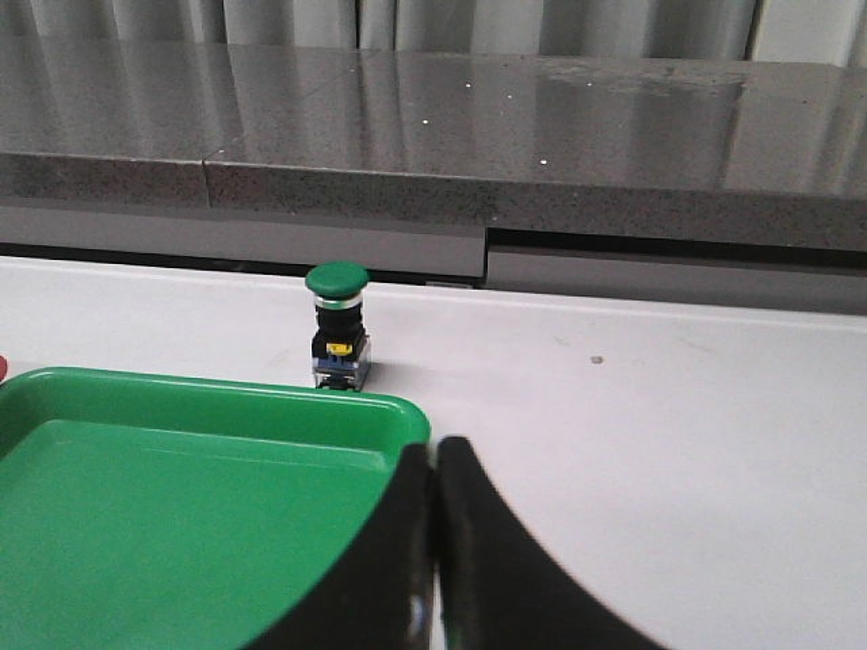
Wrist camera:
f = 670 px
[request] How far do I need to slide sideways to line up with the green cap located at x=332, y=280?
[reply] Left: 63 mm
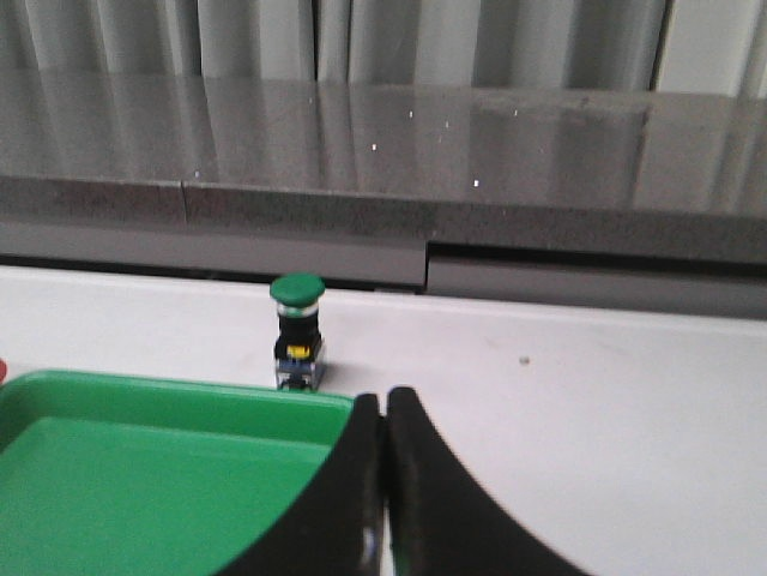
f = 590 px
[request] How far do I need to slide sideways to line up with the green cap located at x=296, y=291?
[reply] Left: 62 mm
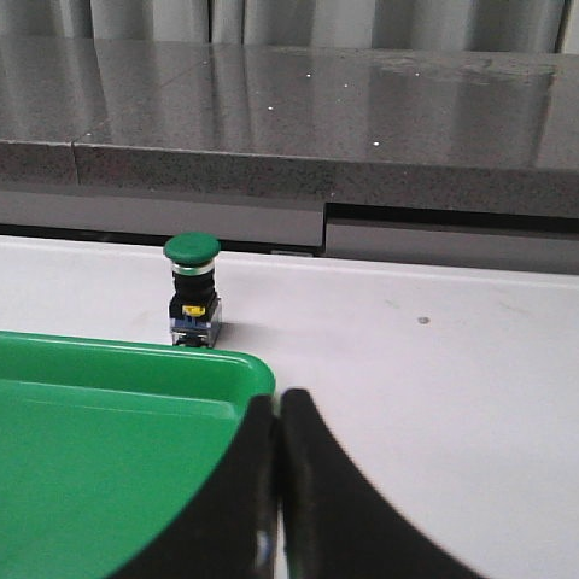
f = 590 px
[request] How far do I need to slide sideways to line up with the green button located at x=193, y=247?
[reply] Left: 59 mm
